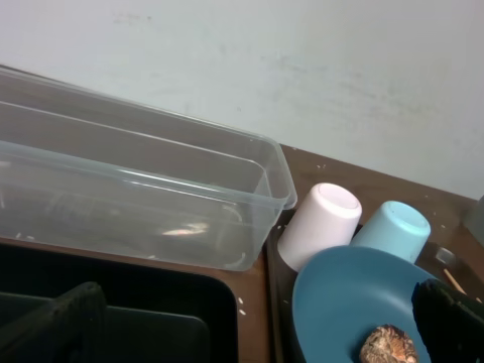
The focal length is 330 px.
can u tell if the big blue plate at (x=357, y=281) is left or right of gripper
right
Work out how far left or right the light-blue cup at (x=395, y=232) is from the claw. Use centimetres. Leave out the unit. Positive means right.
14.2
Distance the end effector must still advance to draw even with the light-blue cup at (x=395, y=232)? Use centimetres. Leave out the unit.
21.5
Advance the TCP 8 cm along its approach direction: would it remain short of the big blue plate at (x=357, y=281)?
yes
